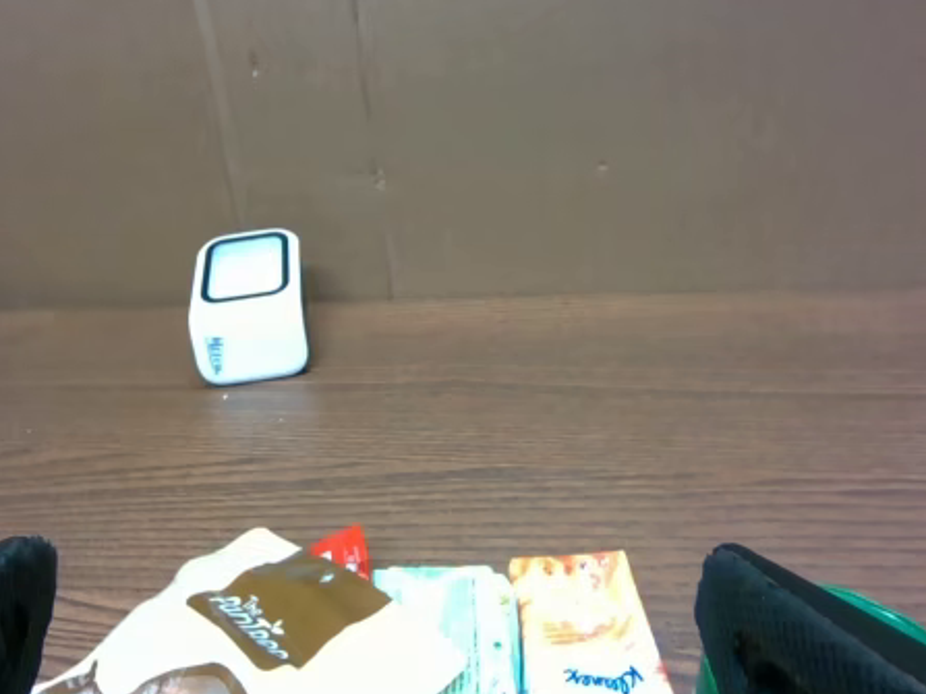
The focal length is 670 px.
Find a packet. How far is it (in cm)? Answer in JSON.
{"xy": [589, 645], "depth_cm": 25.8}
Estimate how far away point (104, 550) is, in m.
0.380
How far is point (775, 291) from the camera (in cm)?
56.0
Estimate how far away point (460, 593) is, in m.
0.281
